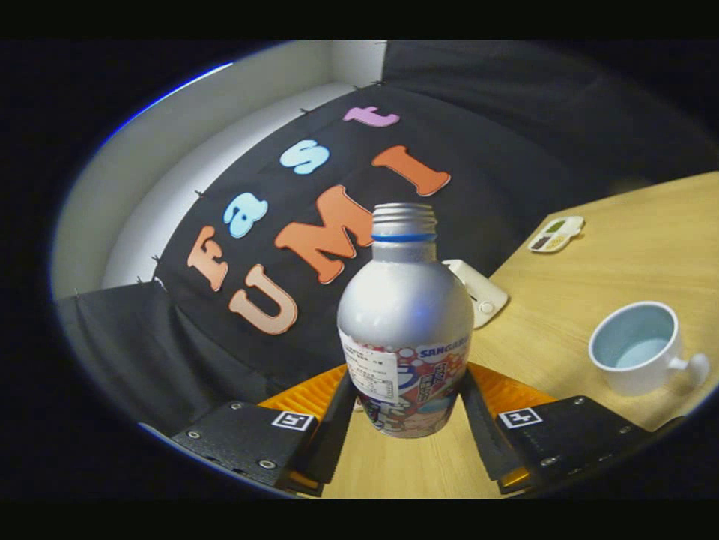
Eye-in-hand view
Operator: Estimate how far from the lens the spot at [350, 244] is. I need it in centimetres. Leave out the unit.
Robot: 82.9
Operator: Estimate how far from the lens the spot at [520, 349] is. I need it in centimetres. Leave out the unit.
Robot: 29.4
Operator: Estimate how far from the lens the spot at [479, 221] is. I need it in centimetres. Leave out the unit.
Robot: 73.3
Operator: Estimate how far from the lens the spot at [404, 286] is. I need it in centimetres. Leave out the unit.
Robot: 9.3
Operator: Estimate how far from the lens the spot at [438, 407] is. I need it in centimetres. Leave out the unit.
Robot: 10.5
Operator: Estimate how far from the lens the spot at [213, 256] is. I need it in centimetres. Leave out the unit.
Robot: 93.0
